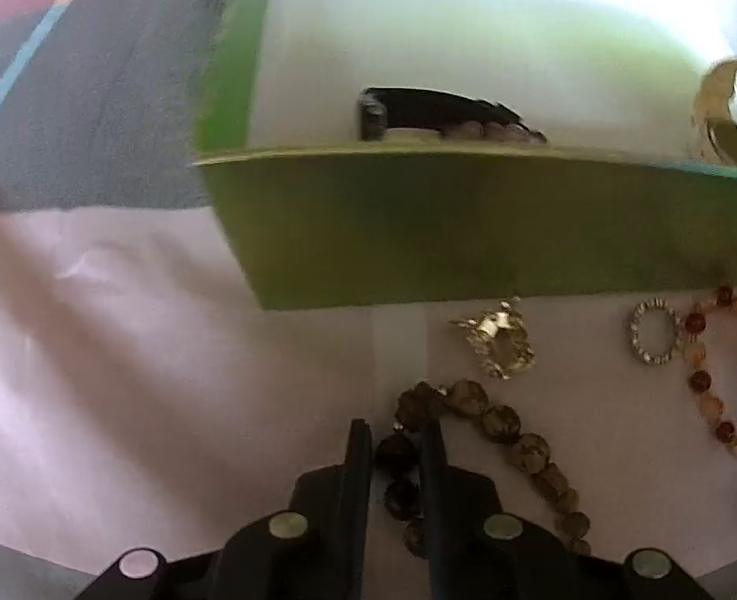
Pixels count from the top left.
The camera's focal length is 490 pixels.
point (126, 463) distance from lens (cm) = 12.4
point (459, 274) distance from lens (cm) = 12.7
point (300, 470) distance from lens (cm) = 12.6
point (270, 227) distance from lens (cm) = 9.9
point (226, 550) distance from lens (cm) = 7.1
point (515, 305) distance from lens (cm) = 14.6
